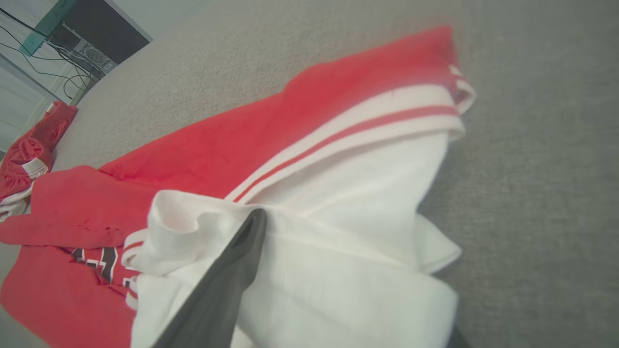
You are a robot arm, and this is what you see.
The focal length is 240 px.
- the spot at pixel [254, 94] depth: 15.6 centimeters
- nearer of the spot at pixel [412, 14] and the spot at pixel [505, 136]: The spot at pixel [505, 136]
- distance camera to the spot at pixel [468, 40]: 10.5 centimeters
